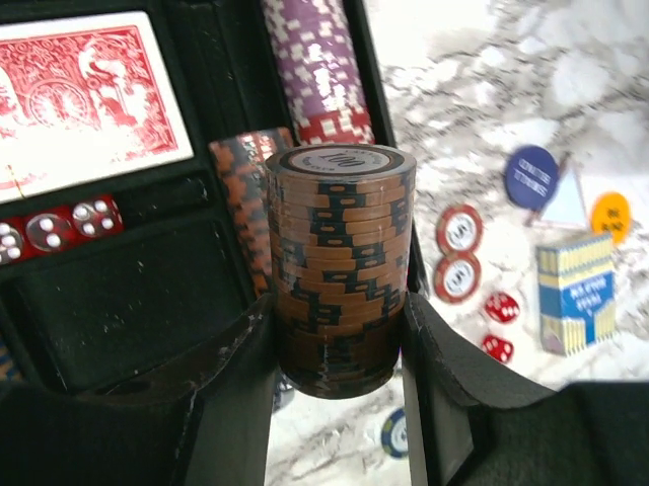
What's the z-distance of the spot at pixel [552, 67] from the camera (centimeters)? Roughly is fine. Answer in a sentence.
From the viewpoint of this photo, the spot at pixel [552, 67] is 32 cm away.
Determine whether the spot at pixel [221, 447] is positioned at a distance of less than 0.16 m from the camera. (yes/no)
Yes
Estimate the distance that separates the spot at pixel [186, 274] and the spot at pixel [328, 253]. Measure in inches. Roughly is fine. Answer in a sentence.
The real-world distance between the spot at pixel [186, 274] and the spot at pixel [328, 253] is approximately 6 in.
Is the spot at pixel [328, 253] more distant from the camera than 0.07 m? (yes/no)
Yes
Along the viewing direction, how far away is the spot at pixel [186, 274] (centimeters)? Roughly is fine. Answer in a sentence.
The camera is separated from the spot at pixel [186, 274] by 24 cm.
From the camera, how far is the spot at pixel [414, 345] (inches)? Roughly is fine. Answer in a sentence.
From the lens, the spot at pixel [414, 345] is about 4 in away.
